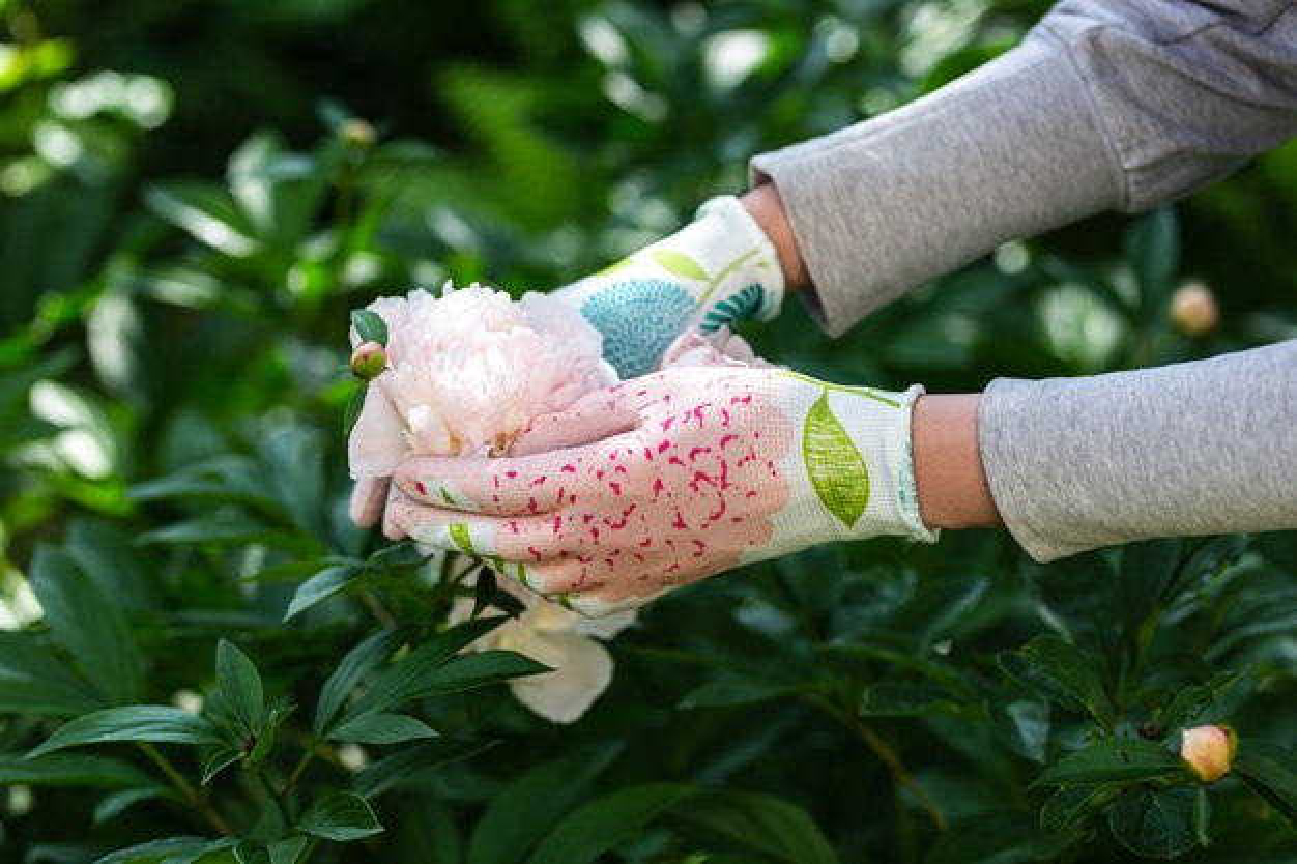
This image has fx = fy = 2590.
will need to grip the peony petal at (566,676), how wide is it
1.5 in
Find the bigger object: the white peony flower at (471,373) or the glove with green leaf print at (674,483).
the glove with green leaf print
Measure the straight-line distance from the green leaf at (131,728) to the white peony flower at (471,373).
7.6 in
